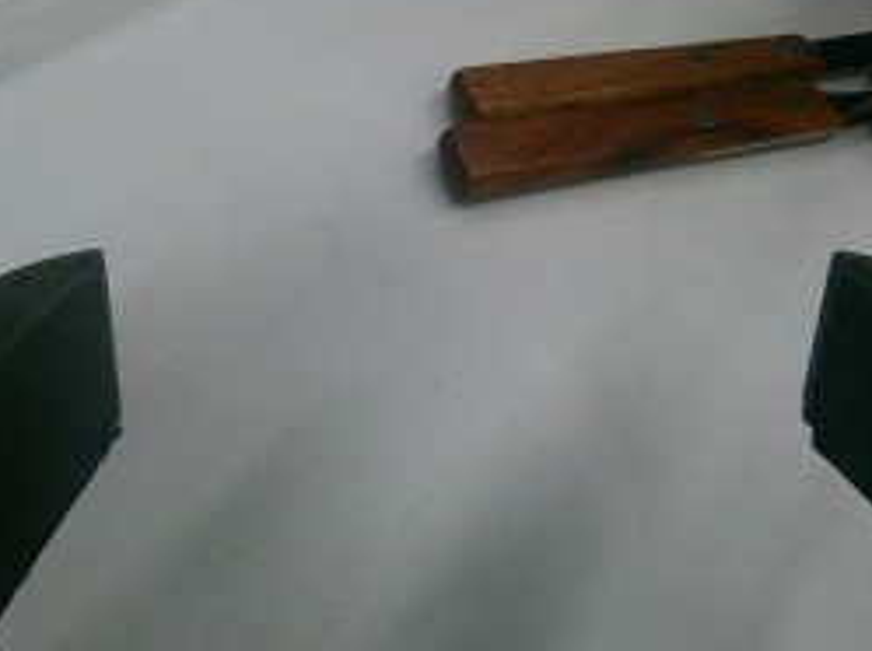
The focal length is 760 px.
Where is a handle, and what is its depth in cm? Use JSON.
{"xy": [502, 155], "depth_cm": 16.2}
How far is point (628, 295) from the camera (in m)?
0.155
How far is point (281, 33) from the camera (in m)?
0.188
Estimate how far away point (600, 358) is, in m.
0.146
